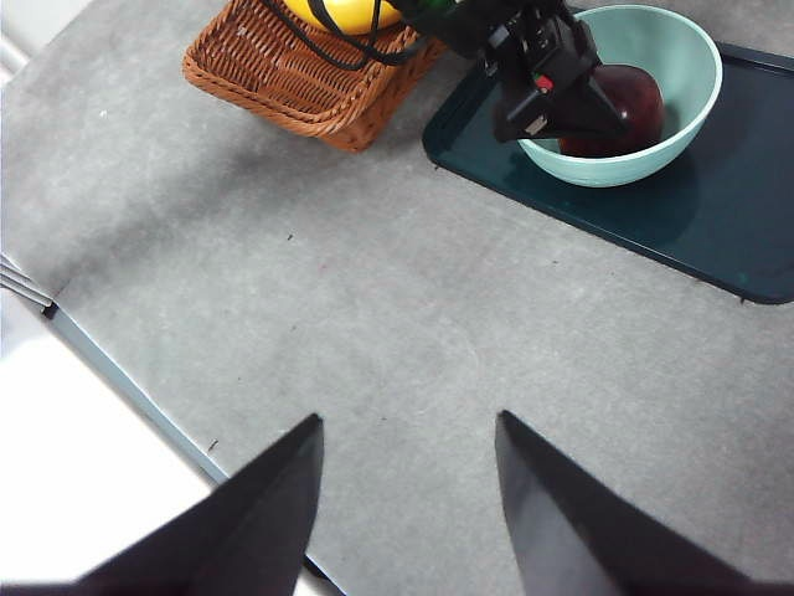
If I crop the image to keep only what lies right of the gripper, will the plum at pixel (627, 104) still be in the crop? yes
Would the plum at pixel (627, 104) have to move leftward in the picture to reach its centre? yes
